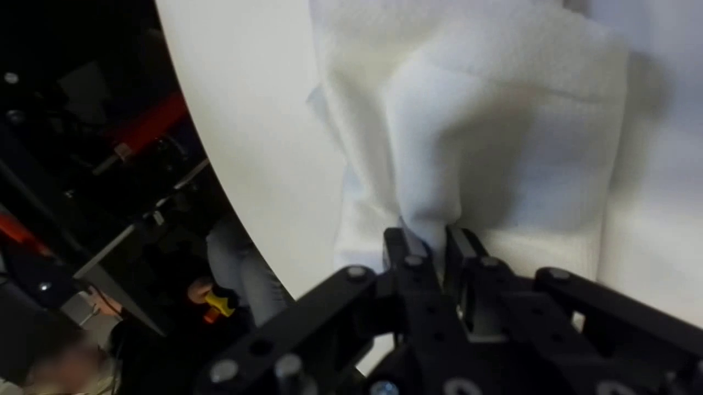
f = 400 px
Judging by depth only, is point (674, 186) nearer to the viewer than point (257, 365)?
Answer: No
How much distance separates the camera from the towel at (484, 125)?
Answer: ~15.3 cm
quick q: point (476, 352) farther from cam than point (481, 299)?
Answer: No
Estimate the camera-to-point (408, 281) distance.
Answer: ~11.7 cm
